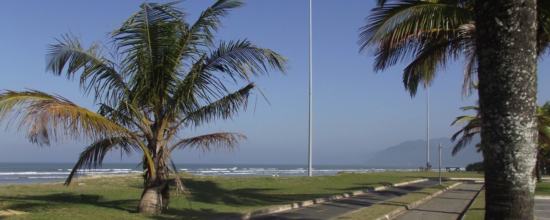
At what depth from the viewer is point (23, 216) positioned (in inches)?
338

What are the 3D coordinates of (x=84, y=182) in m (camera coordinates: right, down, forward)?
(-9.84, 3.73, 21.52)

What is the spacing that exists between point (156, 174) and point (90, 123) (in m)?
2.47

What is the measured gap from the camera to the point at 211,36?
34.5 feet

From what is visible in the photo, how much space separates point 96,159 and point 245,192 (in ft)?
36.3

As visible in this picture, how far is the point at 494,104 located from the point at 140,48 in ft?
25.9

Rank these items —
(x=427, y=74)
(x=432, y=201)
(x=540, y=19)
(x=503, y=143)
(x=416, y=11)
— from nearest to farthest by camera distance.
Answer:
(x=503, y=143) < (x=540, y=19) < (x=416, y=11) < (x=427, y=74) < (x=432, y=201)

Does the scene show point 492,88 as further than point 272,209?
No

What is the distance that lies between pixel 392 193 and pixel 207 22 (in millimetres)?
16007

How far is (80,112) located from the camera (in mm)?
8516

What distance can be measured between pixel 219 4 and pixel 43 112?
457 centimetres

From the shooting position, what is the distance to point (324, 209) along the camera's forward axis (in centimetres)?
1506

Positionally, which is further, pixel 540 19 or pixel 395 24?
pixel 395 24

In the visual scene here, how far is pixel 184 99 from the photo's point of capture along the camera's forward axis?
10.5 m

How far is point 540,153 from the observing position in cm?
2886

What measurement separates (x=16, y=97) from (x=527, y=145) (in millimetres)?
8363

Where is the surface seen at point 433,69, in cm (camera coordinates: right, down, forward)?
(445, -113, 1170)

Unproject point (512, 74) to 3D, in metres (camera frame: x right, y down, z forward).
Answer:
(2.42, -0.36, 4.25)

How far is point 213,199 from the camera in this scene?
700 inches

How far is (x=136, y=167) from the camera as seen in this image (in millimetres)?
9758

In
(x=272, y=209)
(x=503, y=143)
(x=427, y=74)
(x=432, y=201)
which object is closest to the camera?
(x=503, y=143)

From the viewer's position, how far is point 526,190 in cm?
418

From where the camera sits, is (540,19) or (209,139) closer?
(540,19)
